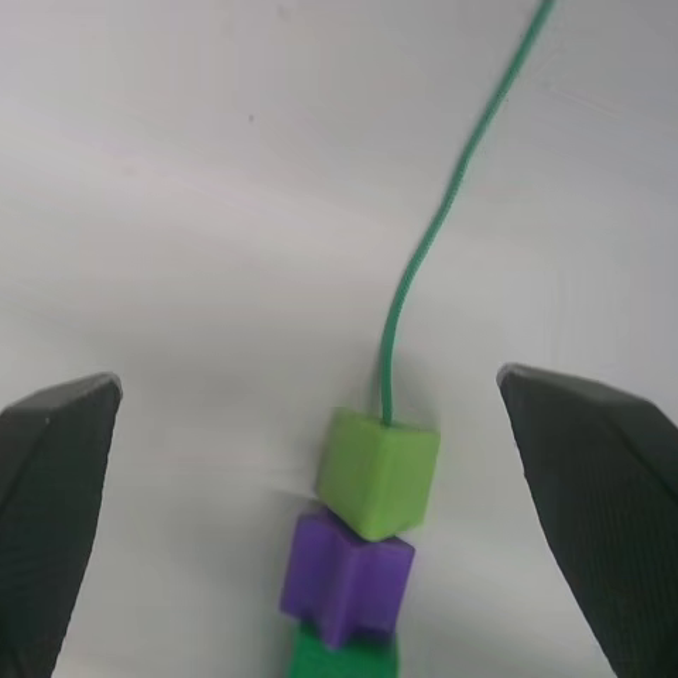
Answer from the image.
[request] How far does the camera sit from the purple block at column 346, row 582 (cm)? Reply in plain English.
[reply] In camera coordinates, the purple block at column 346, row 582 has a depth of 13.9 centimeters.
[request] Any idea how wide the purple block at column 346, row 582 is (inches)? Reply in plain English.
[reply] A gripper closing on the purple block at column 346, row 582 needs an opening of about 1.2 inches.
